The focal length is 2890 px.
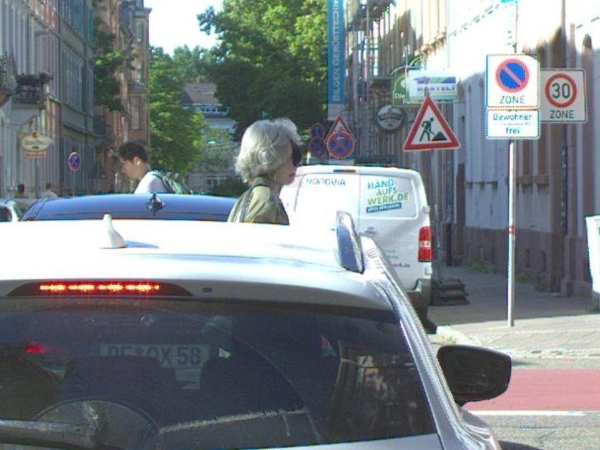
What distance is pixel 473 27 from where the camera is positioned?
206 ft

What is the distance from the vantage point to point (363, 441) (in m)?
5.23

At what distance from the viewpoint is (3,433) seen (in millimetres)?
5166

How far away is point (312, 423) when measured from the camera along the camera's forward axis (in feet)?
18.0

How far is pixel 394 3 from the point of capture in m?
73.5

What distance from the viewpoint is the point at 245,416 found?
5217mm

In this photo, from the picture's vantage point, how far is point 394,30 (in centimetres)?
7361
